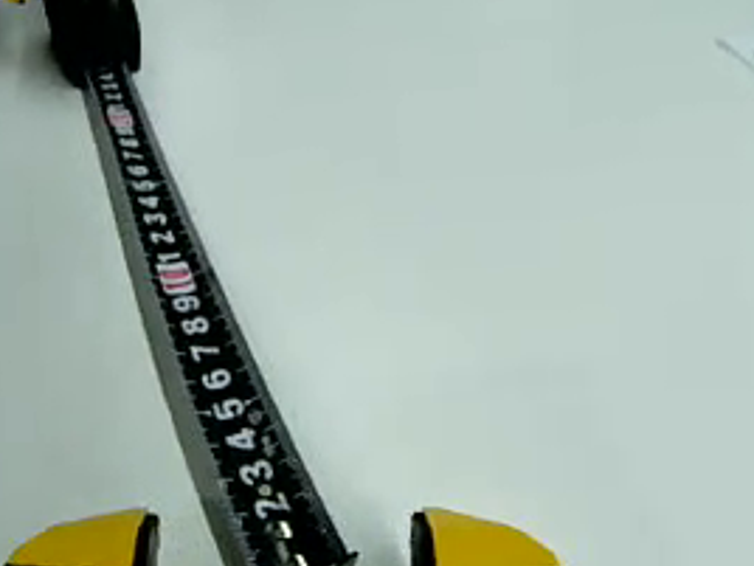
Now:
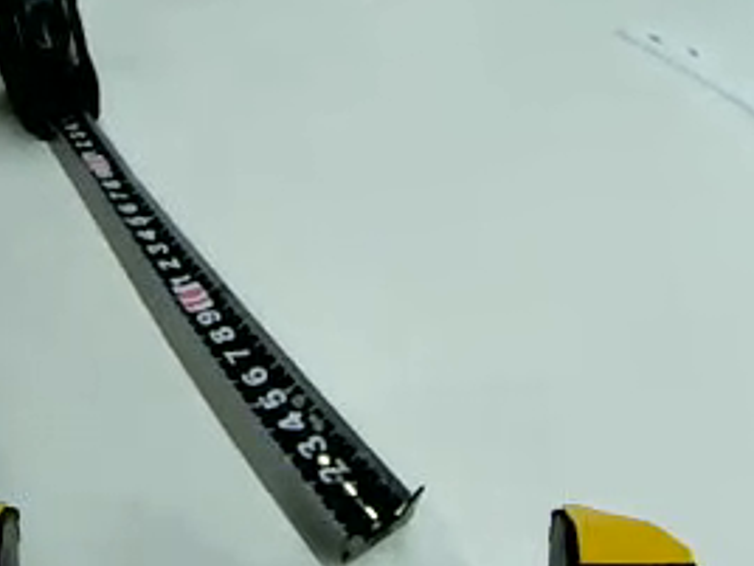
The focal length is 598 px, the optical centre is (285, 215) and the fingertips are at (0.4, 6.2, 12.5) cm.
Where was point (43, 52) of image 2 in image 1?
out of view
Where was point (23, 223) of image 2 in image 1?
[40, 175]
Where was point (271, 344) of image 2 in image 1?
[243, 346]
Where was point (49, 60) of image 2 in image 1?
[89, 6]
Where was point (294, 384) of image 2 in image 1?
[255, 396]
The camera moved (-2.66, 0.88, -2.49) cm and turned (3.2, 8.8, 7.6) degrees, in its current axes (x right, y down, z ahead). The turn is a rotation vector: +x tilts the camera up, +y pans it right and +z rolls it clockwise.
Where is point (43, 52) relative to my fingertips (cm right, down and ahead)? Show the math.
In image 1: out of view, so can't triangulate
Estimated depth ~ 28.5 cm
Right of the camera ~ -12.6 cm
Down from the camera ~ -8.5 cm
Offset = (right, down, depth) - fingertips = (-12.6, -8.5, 28.5) - (0.4, 6.2, 12.5) = (-13.0, -14.7, 16.0) cm
Between the fingers? no
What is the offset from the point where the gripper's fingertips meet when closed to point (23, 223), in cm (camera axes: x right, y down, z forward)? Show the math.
In image 1: (40, 175)
Lens distortion: large, but it has little effect on this depth
With the camera's turn undone = (40, 175) rotated by (-3.2, -8.8, -7.6) degrees = (-76, 248)
Shift in x = -76 - 23 = -99 px
Pixels from centre = -76 - 285 = -361 px
Depth = (focal length * move right - pixels from centre * move ahead) / shift = (598 * (-2.66) - (-361) * (-2.49)) / (-99) = (-1590.68 - 898.89) / (-99) = -2489.57 / (-99) = 25.1 cm
Right of the camera ~ -11.8 cm
Down from the camera ~ 0.4 cm
Offset = (right, down, depth) - fingertips = (-11.8, 0.4, 25.1) - (0.4, 6.2, 12.5) = (-12.2, -5.8, 12.6) cm
Between the fingers? no
